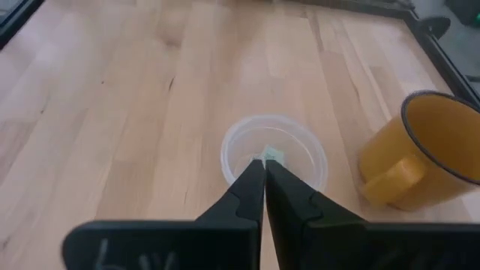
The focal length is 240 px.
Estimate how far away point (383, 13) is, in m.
0.550
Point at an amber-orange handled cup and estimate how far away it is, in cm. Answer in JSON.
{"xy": [418, 160], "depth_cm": 22.0}
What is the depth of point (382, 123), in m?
0.360
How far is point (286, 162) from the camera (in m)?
0.286
